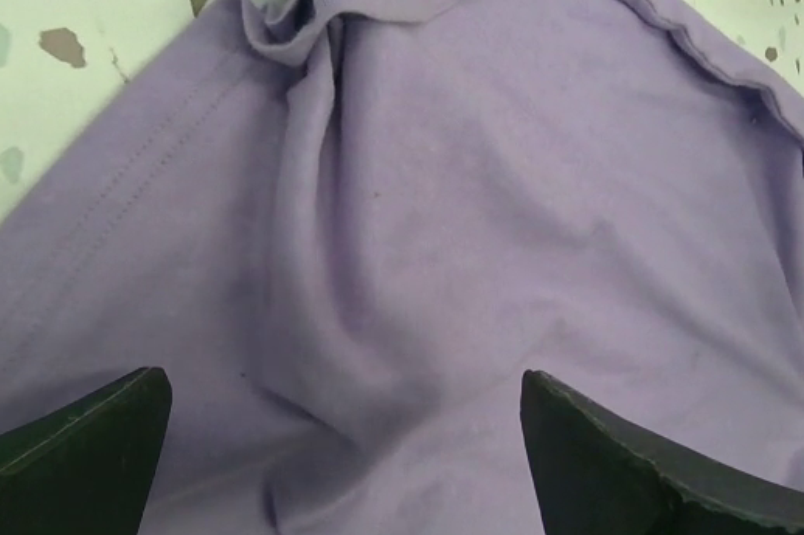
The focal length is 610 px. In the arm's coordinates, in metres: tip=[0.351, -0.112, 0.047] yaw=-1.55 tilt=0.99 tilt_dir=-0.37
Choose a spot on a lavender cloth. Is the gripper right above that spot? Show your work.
Lavender cloth: pixel (485, 162)
Spot straight below the gripper: (294, 372)
Gap right in the image: about 0.068 m
Gap up in the image: about 0.070 m
Image right, in the arm's axes = (cos(yaw), sin(yaw)) = (cos(-1.55), sin(-1.55)) = (0.021, -1.000)
Image up, in the arm's axes = (-sin(yaw), cos(yaw)) = (1.000, 0.021)
Move = gap right * image right + gap up * image up = 0.068 * (0.021, -1.000) + 0.070 * (1.000, 0.021) = (0.071, -0.067) m
Target = tip + move = (0.351, -0.112) + (0.071, -0.067) = (0.422, -0.179) m
Distance to move = sqrt(0.071^2 + (-0.067)^2) = 0.098 m
Lined up (within 0.02 m)? 0.098 >= 0.02, so no
